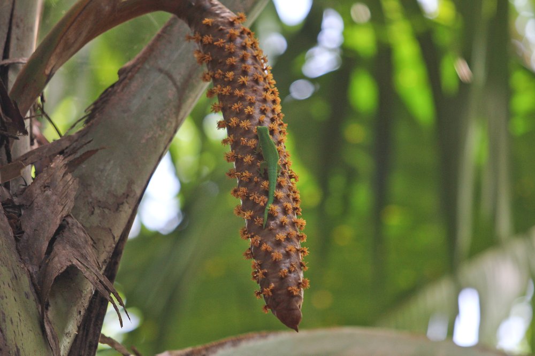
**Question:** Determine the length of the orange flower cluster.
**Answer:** 43.0 cm.

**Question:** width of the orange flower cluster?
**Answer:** 7.8 cm.

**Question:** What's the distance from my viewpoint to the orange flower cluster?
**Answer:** 110.9 cm.

